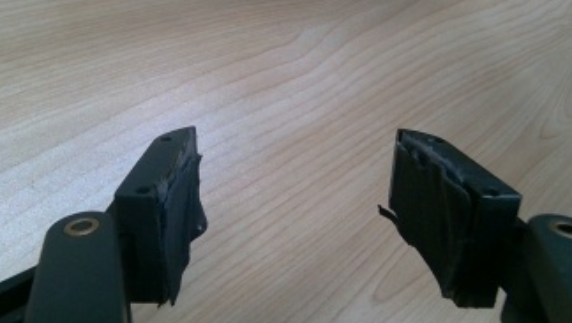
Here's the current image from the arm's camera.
Could you figure out which of point (295, 97) and point (465, 193) is farther away? point (295, 97)
Which of point (392, 13) or point (25, 290) is the shorter distance from the camera? point (25, 290)
camera to point (242, 292) distance pls
Say it as you would aloud. fifteen centimetres
Can you estimate how far point (2, 258) is from point (392, 13)? Say it as you would aloud. twenty-four centimetres
depth of point (2, 258)
Say it as you would aloud. twelve centimetres
please estimate depth for point (276, 255)
Say it as you would aloud. sixteen centimetres
Calculate the distance from point (276, 255) to point (295, 97). Say it as you would aloud. eight centimetres
Estimate the true distance between point (465, 193) and point (25, 290). Say it as you would aloud. eight centimetres
